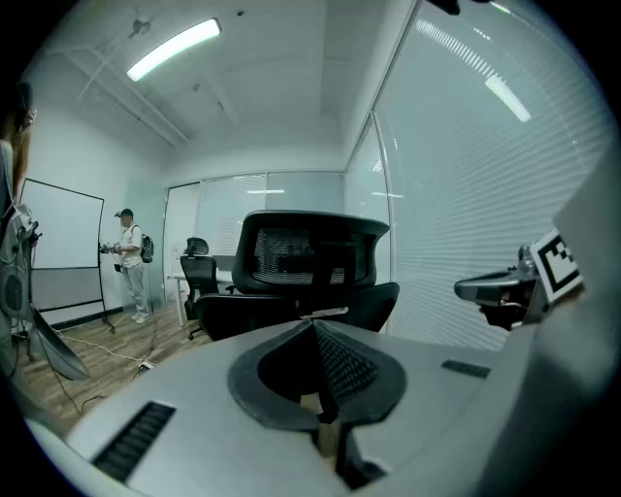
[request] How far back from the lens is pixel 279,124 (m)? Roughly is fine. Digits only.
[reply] 2.3
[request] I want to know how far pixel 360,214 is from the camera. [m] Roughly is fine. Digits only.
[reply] 1.7
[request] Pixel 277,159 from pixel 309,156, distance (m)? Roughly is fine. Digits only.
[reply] 0.5
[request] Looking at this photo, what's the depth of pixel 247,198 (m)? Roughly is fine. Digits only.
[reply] 2.3
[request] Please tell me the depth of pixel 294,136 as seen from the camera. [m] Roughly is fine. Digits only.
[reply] 2.3
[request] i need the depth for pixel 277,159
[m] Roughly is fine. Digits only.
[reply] 2.3
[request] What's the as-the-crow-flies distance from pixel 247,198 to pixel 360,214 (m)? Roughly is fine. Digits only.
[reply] 1.8
